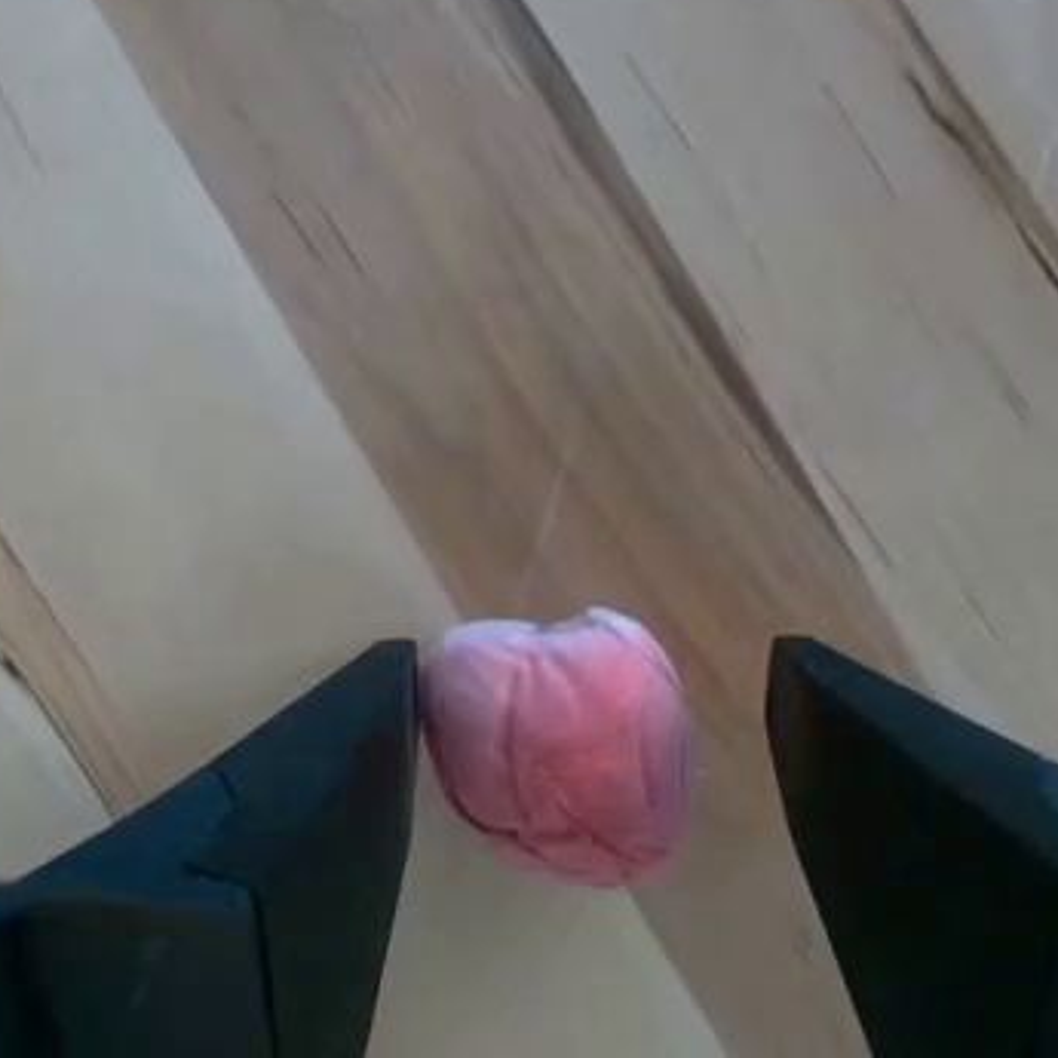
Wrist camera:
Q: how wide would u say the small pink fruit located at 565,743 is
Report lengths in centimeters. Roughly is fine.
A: About 3 cm across.
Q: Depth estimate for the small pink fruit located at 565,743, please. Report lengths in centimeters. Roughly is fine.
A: Around 11 cm.
